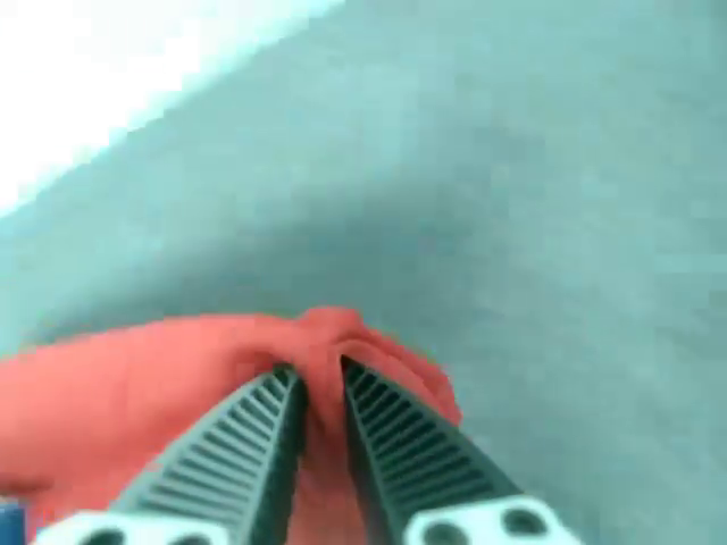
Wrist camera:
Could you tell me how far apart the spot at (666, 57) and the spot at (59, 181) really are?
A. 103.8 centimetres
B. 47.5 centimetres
B
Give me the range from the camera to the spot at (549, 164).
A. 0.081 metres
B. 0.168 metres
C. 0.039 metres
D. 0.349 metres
D
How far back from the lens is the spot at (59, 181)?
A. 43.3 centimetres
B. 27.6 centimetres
A
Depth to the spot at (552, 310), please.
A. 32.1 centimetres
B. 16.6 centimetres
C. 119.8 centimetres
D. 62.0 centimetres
A
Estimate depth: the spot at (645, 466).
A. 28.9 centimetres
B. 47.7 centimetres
A
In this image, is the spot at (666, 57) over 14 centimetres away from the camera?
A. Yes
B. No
A
